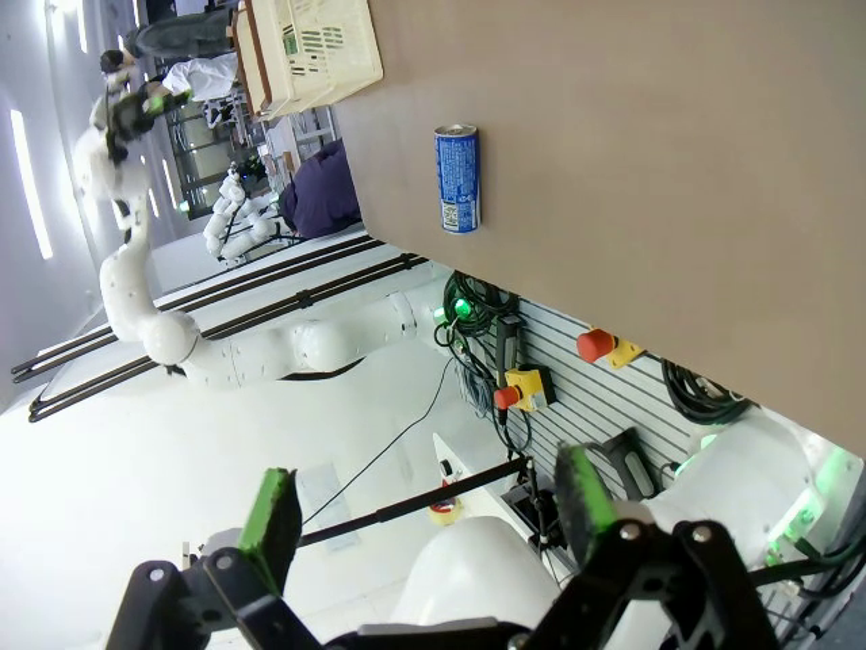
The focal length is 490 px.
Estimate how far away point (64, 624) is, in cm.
133.8
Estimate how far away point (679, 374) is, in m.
0.540
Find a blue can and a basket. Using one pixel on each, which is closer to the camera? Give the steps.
Blue can: pixel (458, 159), depth ≈ 56.2 cm
Basket: pixel (322, 39), depth ≈ 69.1 cm
Comparison: 56.2 < 69.1
Closer to the camera: blue can
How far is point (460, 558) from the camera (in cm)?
37.4
